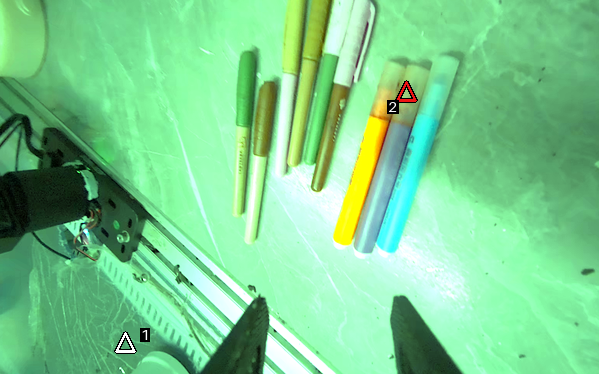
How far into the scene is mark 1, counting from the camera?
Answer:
Around 37.8 cm
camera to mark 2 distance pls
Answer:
Around 16.0 cm
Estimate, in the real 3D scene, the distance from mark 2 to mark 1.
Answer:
Around 43.5 cm
